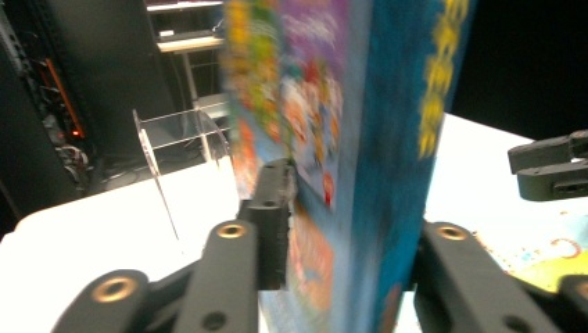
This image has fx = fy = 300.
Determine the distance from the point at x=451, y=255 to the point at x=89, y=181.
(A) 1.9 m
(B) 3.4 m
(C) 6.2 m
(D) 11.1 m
(A)
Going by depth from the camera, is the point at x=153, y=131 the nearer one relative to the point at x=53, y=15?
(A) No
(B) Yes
(B)
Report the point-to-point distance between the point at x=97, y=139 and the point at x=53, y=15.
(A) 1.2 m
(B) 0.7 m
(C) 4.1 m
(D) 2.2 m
(B)
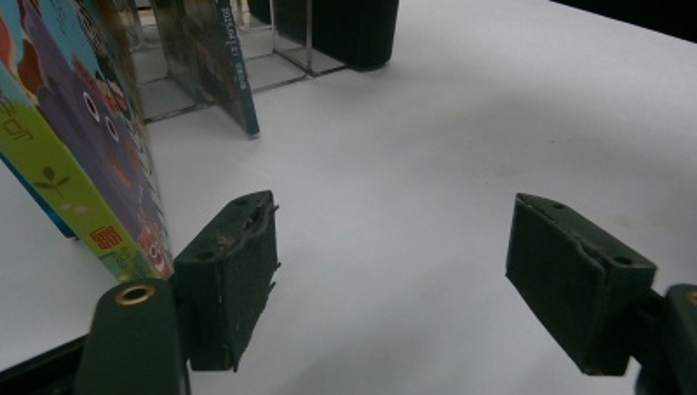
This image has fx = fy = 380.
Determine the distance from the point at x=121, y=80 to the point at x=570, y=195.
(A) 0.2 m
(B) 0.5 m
(A)
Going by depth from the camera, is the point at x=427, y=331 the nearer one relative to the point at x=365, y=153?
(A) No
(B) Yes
(B)
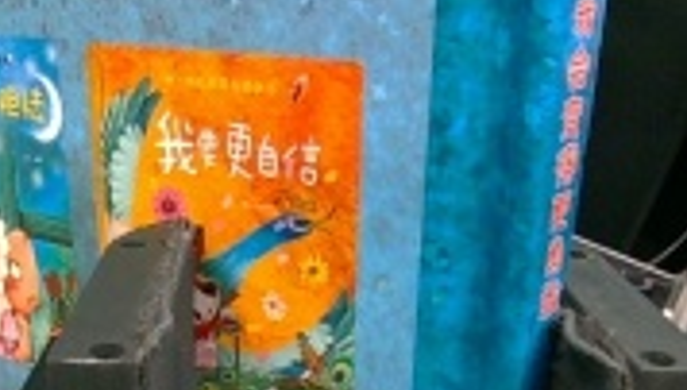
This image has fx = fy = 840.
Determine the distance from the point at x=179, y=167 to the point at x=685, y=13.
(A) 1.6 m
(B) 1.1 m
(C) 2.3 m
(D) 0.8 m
(A)
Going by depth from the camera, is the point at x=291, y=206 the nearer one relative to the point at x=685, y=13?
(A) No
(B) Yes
(B)
